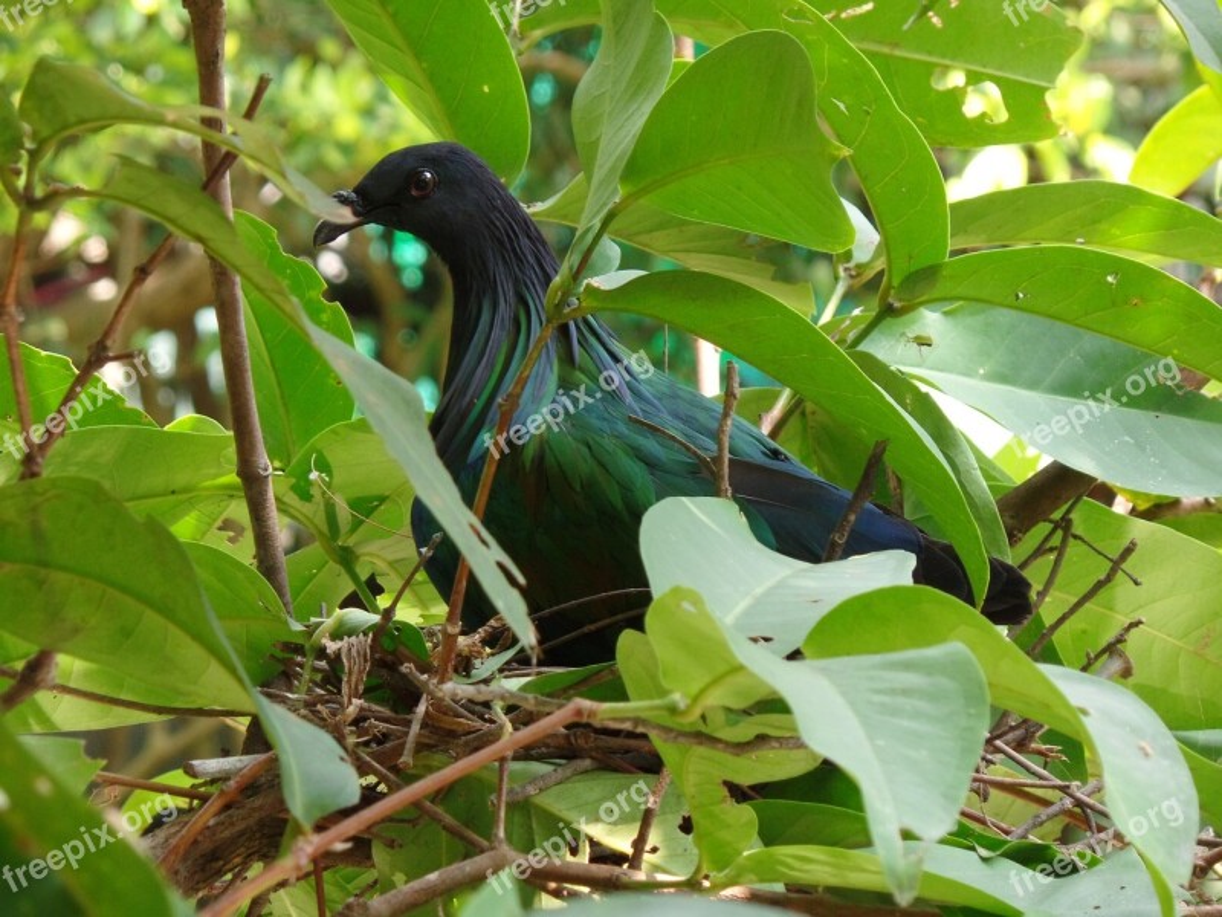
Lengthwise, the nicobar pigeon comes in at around 36 cm.
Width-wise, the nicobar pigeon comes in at 13 cm.
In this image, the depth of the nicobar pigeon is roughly 98 cm.
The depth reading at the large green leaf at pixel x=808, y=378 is 81 cm.
